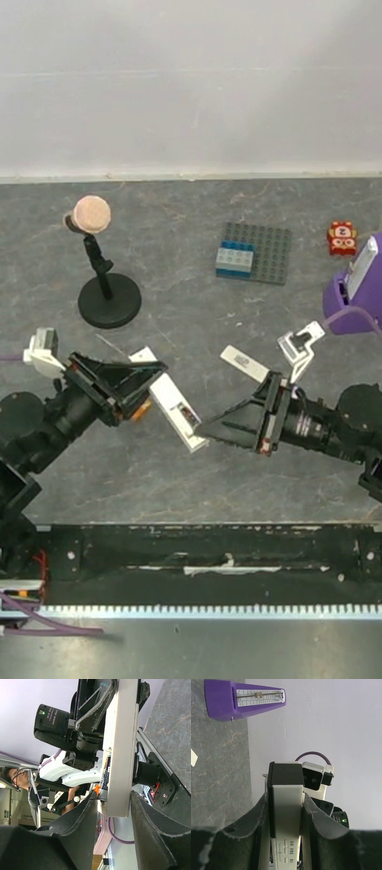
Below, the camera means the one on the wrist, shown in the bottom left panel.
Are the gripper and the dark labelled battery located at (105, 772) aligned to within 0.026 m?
yes
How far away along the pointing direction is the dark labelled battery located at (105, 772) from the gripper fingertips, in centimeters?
1.5
